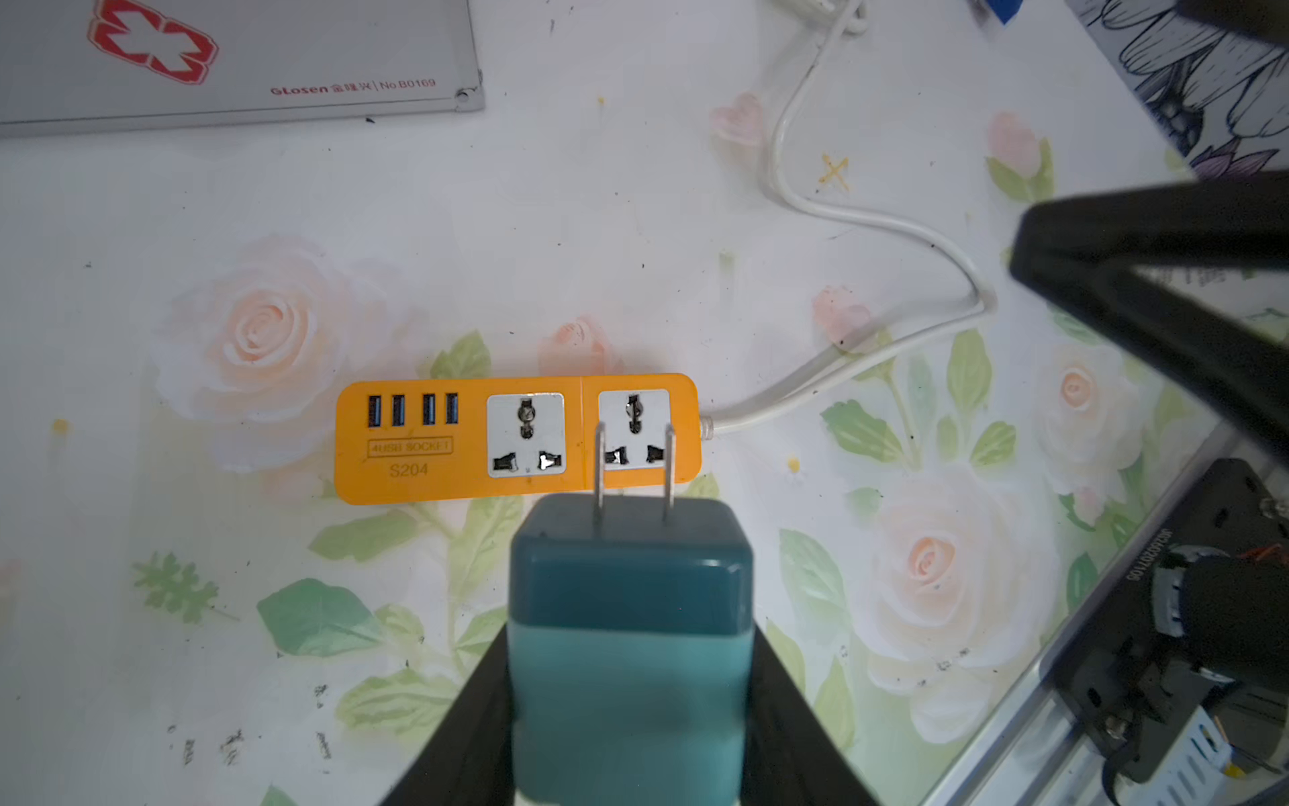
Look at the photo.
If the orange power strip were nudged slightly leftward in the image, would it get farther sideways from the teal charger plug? Yes.
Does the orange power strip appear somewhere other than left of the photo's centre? No.
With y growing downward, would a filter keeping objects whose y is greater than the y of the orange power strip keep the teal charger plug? Yes.
